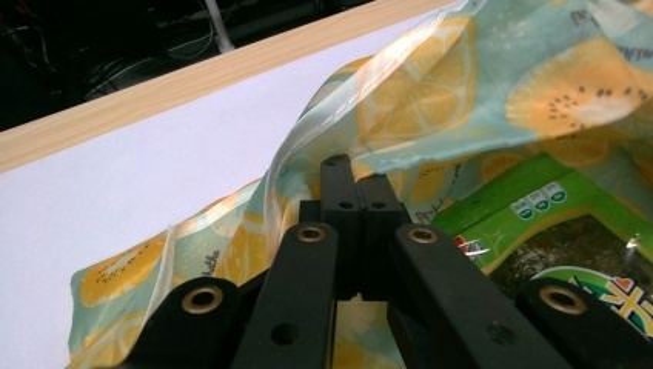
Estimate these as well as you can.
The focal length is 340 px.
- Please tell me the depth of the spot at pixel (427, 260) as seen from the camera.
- 6.8 cm
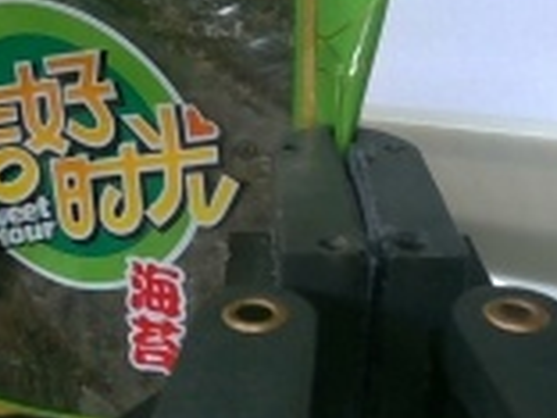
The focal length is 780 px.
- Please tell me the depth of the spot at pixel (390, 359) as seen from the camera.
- 7.7 cm
